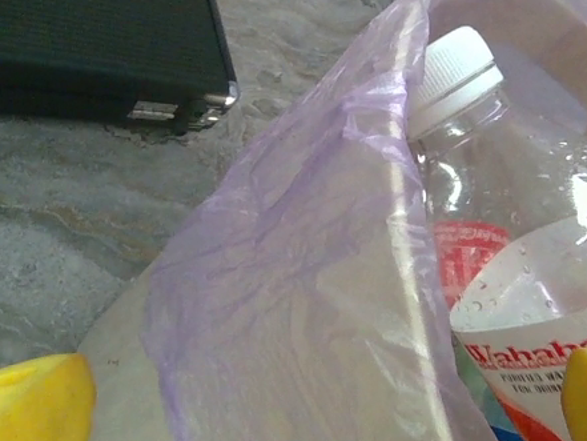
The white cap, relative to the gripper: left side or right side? right
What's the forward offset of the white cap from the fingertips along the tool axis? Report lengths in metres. around 0.064 m
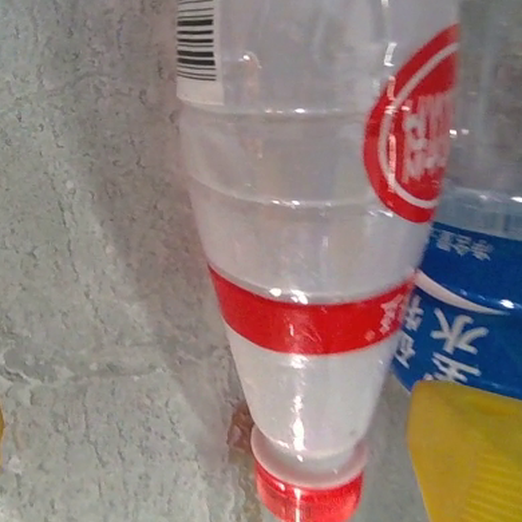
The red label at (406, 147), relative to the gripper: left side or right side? right
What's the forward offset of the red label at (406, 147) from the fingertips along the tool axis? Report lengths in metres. around 0.019 m
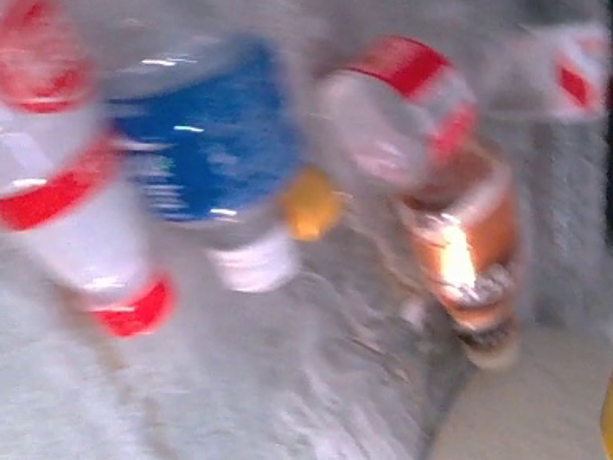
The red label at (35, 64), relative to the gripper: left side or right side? left
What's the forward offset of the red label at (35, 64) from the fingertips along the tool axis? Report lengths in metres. around 0.096 m
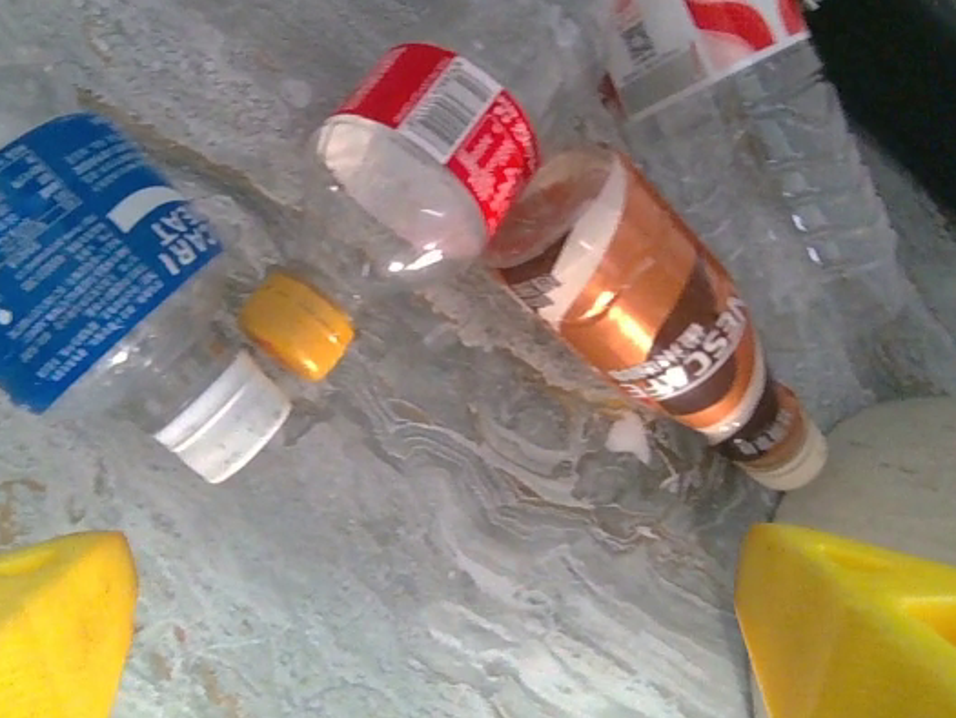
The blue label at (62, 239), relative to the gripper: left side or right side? left
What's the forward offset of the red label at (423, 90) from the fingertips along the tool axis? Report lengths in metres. around 0.134 m
